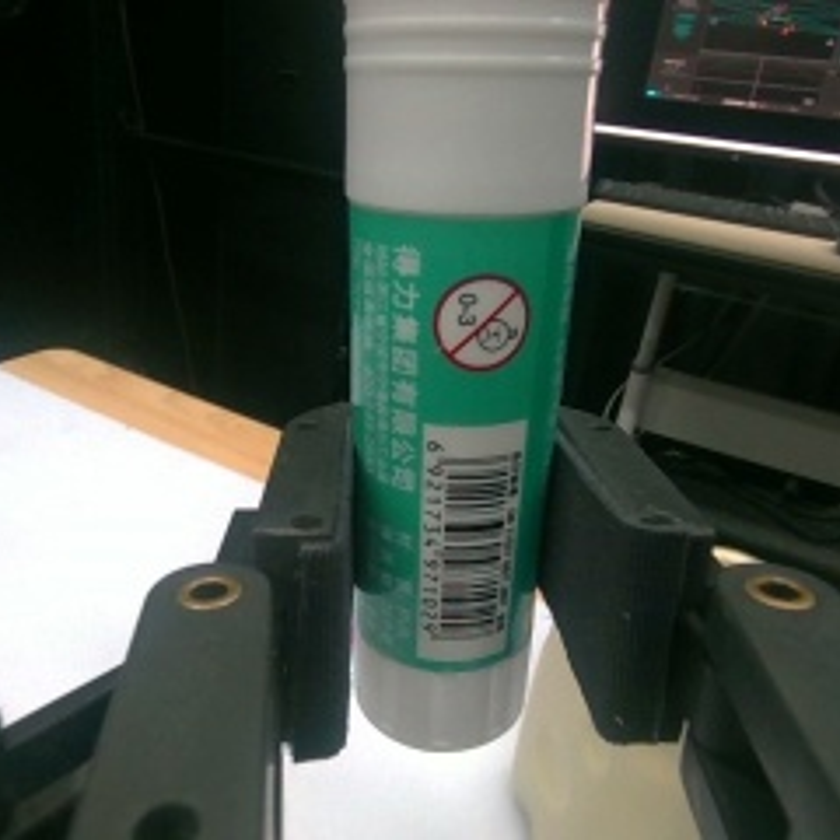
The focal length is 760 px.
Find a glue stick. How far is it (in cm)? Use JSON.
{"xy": [470, 68], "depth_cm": 6.8}
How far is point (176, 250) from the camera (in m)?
1.39
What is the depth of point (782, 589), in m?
0.07
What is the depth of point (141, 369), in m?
1.47
